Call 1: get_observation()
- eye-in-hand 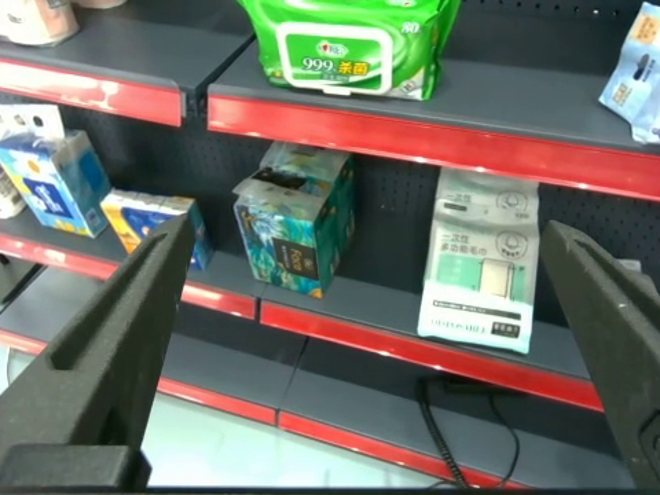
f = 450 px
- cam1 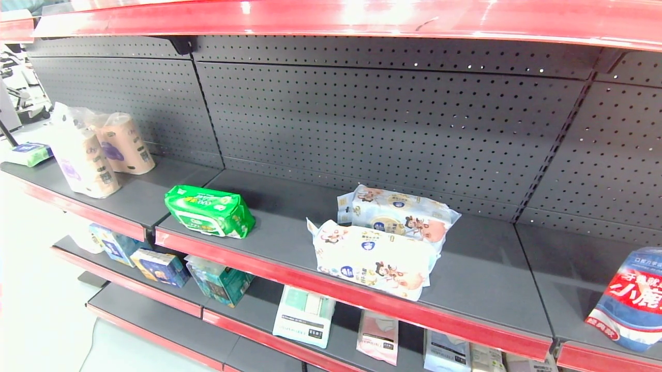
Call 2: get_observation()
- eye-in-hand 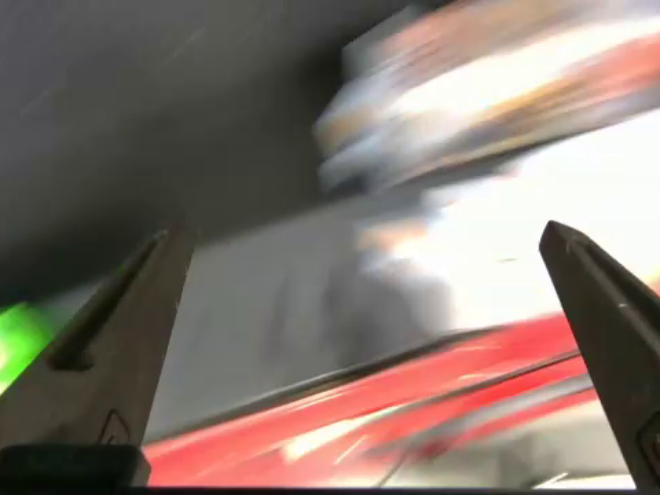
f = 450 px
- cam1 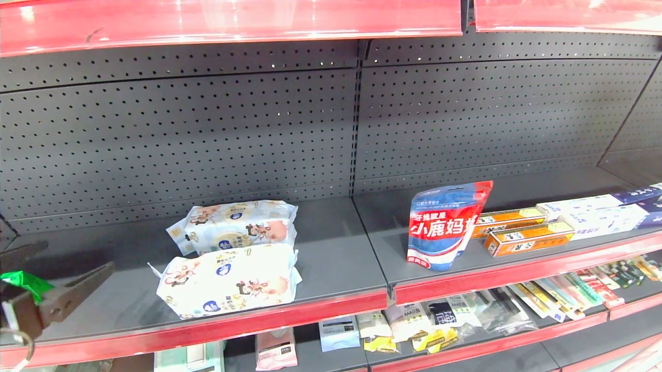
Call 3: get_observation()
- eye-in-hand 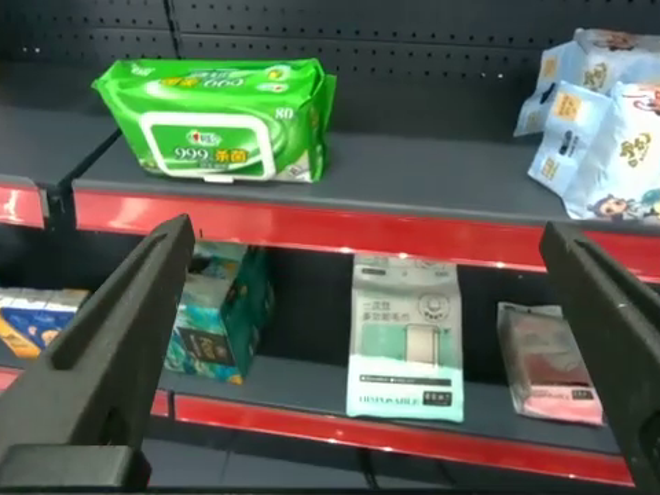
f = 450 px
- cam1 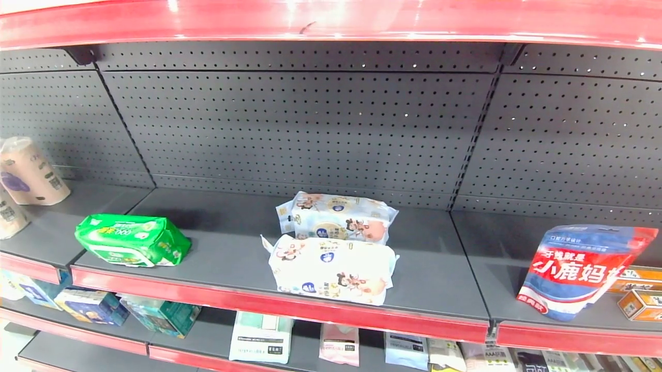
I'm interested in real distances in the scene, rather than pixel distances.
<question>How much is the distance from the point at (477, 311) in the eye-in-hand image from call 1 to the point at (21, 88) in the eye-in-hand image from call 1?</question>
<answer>~685mm</answer>
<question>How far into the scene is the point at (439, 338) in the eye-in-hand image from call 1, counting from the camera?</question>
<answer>~702mm</answer>
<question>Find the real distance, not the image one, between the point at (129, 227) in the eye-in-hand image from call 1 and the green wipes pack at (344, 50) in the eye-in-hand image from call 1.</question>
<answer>~501mm</answer>
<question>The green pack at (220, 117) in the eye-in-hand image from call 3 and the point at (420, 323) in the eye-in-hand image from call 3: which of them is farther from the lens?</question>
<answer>the point at (420, 323) in the eye-in-hand image from call 3</answer>
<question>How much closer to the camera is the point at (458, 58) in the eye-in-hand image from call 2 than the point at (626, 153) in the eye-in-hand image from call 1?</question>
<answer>105mm</answer>
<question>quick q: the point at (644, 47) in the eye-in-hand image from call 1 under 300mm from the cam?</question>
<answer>no</answer>
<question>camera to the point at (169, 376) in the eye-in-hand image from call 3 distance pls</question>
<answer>~704mm</answer>
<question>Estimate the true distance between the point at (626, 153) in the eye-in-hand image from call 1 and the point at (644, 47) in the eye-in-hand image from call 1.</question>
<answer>~91mm</answer>
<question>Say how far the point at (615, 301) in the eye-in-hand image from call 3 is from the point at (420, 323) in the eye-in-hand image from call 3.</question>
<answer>~599mm</answer>
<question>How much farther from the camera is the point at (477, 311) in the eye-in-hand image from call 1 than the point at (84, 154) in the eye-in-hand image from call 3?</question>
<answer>223mm</answer>
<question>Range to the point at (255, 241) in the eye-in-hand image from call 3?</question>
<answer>~429mm</answer>
